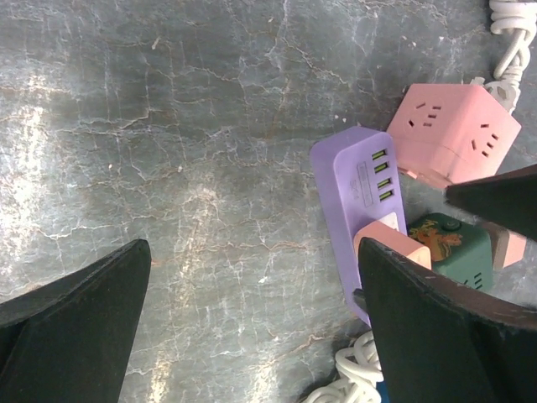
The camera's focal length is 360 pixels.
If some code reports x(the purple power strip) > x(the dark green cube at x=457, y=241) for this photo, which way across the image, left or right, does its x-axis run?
Left.
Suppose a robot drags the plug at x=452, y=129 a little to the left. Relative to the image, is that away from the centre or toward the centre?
Toward the centre.
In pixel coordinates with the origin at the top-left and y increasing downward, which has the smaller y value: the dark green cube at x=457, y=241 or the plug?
The plug.
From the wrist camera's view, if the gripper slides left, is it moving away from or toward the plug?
Away from.
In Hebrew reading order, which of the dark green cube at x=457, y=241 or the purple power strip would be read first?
The dark green cube.
